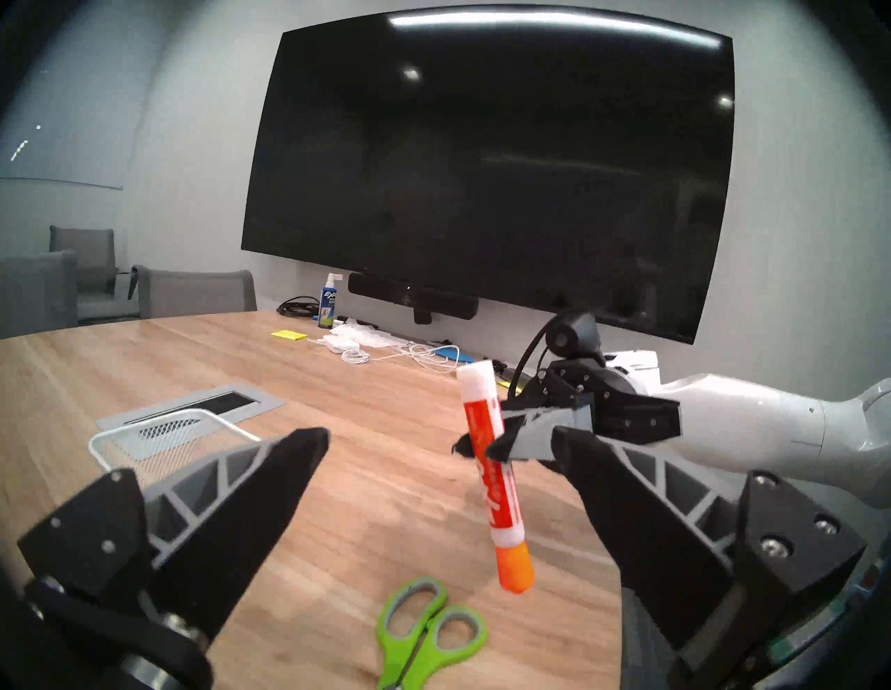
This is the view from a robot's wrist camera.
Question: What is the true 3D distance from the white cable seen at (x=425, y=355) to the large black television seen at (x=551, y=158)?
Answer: I'd say 68.5 cm.

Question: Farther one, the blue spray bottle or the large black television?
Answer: The blue spray bottle is the more distant one.

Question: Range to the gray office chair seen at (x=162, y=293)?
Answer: 88.7 cm from the camera.

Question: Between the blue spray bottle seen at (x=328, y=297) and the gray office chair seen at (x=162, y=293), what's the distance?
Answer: It comes to 50.1 cm.

